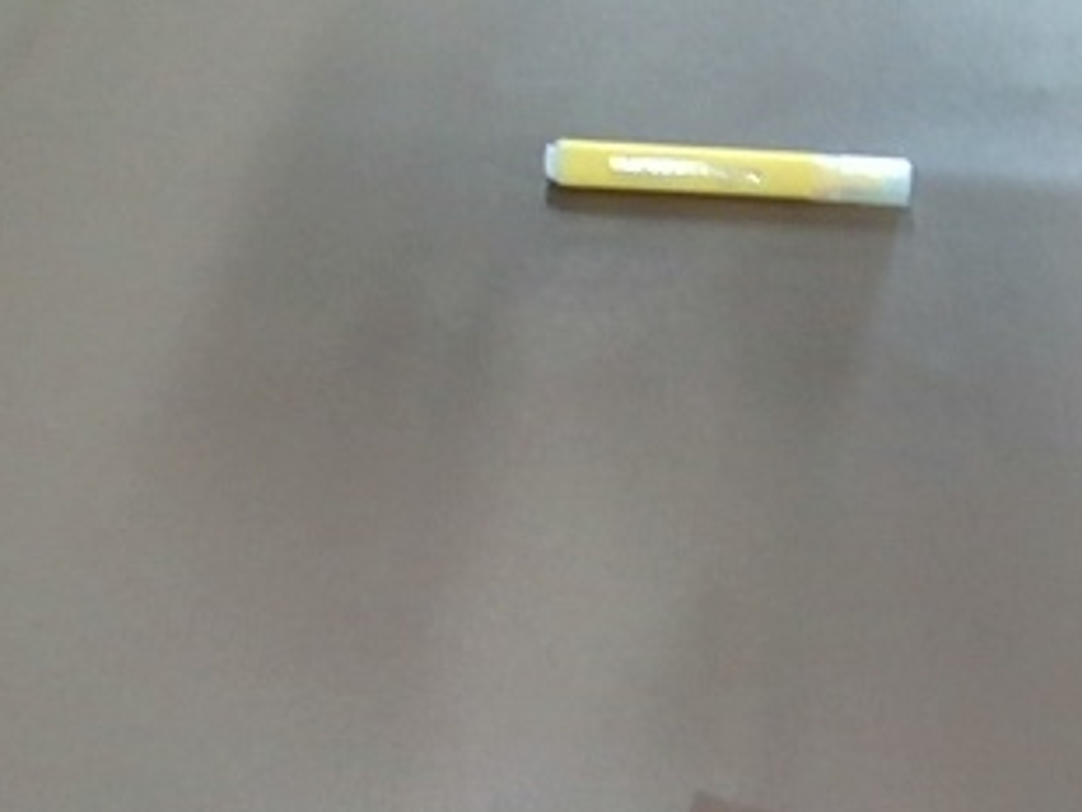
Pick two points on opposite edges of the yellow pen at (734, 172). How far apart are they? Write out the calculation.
Actual span ≈ 13.4 cm
Endpoints: (547, 161), (907, 183)
Span in the image = √((907 − 547)² + (183 − 161)²) = 361 px
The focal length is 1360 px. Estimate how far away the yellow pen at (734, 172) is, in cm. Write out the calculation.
Distance from the camera = focal length × actual span ÷ span in the image = 1360 × 13.4 ÷ 361 = 50.5 cm
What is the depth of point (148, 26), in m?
0.563
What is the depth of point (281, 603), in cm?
40.0
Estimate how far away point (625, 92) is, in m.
0.539
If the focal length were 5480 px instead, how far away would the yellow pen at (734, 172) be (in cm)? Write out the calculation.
Distance from the camera = focal length × actual span ÷ span in the image = 5480 × 13.4 ÷ 361 = 203.4 cm
